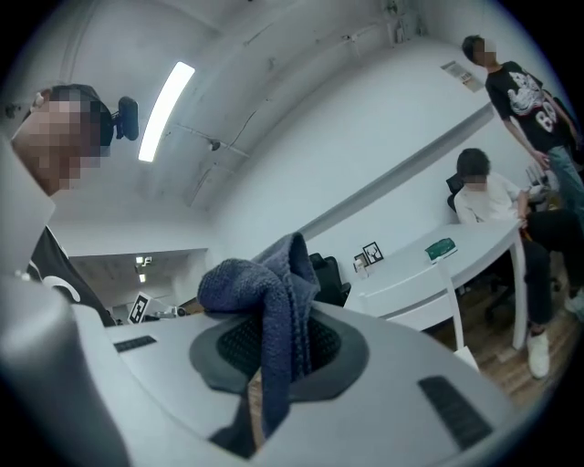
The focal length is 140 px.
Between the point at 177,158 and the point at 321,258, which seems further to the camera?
the point at 177,158

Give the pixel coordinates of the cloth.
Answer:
[270,306]

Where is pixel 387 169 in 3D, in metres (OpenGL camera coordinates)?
(0.989, 0.632, -1.105)

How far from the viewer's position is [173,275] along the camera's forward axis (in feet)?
16.545

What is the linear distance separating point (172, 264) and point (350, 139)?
21.939 feet

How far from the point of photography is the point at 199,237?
8.353ft

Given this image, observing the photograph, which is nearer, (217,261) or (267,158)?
(267,158)

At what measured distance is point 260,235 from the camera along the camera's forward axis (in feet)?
6.667

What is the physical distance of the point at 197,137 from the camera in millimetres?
1613

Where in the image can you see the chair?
(451, 297)

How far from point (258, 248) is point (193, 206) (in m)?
1.905

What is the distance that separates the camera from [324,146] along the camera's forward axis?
4.798 ft

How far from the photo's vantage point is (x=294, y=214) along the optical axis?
1707mm

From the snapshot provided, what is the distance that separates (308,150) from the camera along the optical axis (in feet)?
5.170

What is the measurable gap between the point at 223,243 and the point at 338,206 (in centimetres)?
219.9

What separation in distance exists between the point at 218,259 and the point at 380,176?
9.480ft

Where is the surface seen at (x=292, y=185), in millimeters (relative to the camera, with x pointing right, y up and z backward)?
(80, 618, -1717)

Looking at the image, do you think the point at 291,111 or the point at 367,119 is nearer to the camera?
the point at 367,119

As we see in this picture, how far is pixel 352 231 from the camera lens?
1461 millimetres
